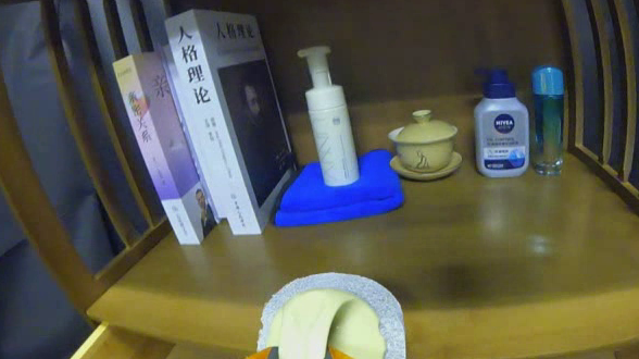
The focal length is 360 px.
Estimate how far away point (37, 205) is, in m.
0.250
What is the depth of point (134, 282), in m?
0.325
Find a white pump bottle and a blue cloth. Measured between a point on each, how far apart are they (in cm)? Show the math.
White pump bottle: pixel (326, 104), depth ≈ 37.1 cm
Blue cloth: pixel (316, 202), depth ≈ 36.6 cm
Difference in the image plane ≈ 12.3 cm
Depth difference = 37.1 − 36.6 = 0.5 cm
Distance = √(difference in the image plane² + depth difference²) = √(12.3² + 0.5²) = 12.3 cm
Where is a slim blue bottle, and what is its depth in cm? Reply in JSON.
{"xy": [548, 83], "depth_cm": 29.4}
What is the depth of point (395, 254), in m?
0.290
